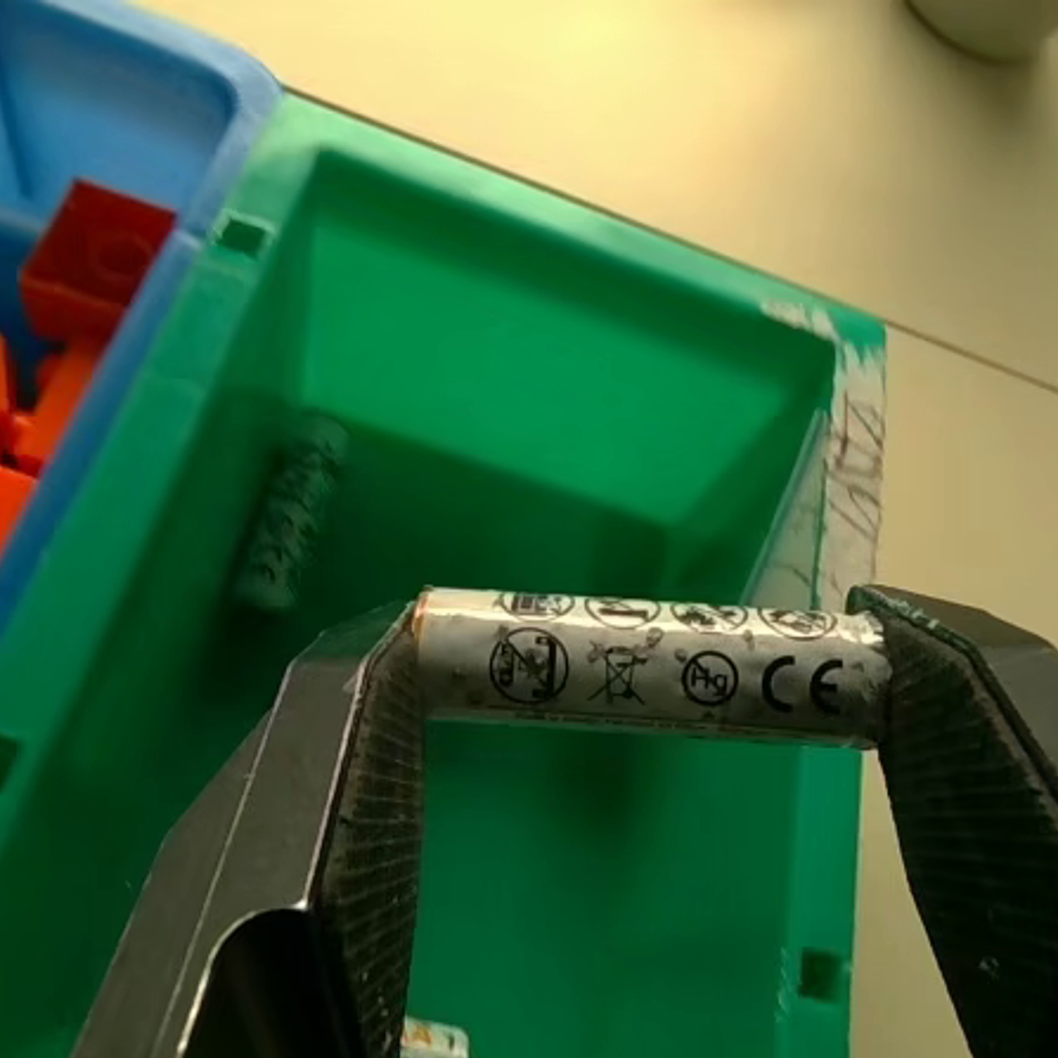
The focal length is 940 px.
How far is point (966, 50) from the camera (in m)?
0.36
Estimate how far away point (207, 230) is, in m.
0.15
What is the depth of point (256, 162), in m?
0.15
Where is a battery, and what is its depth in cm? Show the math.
Position in the image: (597, 661)
Edges: (420, 650), (885, 682)
Span in the image = sqrt((885 - 420)^2 + (682 - 650)^2) = 466 px
True span: about 4.5 cm
Distance = focal length * true span / span in the image = 940 * 4.5 / 466 = 9.1 cm
